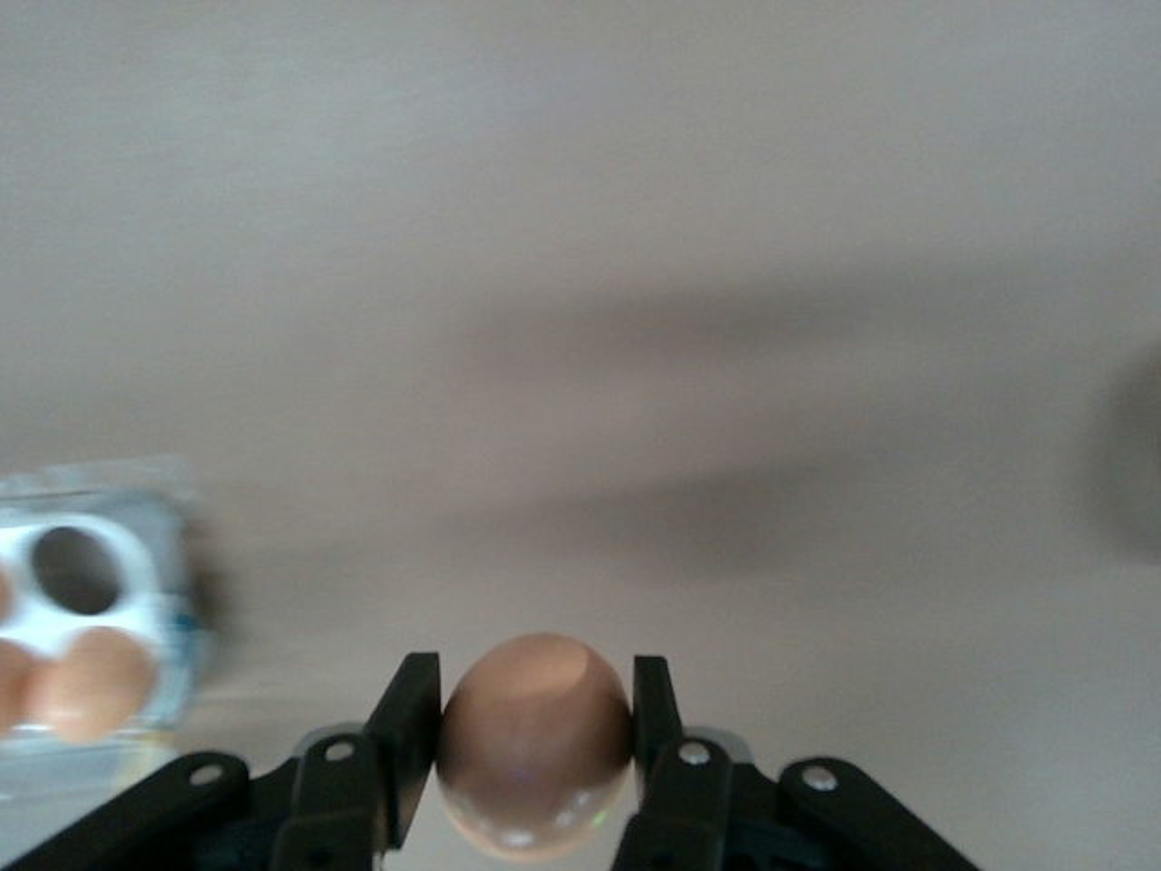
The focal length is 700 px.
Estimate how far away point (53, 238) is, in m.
0.263
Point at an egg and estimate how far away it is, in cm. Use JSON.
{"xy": [534, 741], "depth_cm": 13.1}
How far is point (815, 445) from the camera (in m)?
0.312
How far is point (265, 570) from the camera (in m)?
0.314
